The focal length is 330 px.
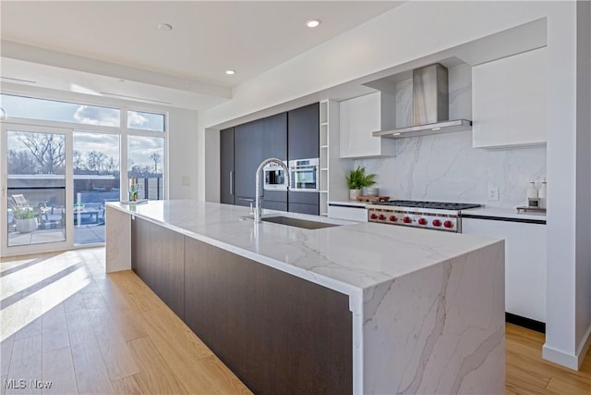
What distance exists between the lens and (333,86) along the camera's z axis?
11.6 feet

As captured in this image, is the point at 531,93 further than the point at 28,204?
No

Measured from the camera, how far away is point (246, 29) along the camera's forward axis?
3.34 metres

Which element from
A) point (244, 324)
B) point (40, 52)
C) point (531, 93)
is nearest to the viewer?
point (244, 324)

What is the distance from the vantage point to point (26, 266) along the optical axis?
13.9ft

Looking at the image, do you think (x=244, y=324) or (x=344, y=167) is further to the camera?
(x=344, y=167)

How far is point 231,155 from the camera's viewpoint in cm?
620

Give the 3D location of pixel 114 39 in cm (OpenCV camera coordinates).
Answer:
(-193, -169, 356)

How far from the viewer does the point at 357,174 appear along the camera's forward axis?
13.7 feet

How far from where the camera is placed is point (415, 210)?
3045 mm

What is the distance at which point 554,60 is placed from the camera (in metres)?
2.04

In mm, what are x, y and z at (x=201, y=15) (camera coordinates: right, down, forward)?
(-860, -1670, 3059)

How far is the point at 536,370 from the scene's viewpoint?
77.3 inches

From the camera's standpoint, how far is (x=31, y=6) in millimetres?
2898

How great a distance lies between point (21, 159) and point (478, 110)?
6.05m

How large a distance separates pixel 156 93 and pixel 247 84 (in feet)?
4.63

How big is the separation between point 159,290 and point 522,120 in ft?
11.1

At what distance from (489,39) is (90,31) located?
12.0ft

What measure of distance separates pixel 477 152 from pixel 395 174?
3.09ft

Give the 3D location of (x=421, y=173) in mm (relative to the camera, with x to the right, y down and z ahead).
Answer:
(1395, -266, 3689)

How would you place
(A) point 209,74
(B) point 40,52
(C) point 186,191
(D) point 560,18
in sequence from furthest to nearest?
(C) point 186,191 > (A) point 209,74 > (B) point 40,52 > (D) point 560,18

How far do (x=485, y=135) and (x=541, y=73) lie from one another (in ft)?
1.90

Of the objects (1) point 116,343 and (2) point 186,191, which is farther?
(2) point 186,191
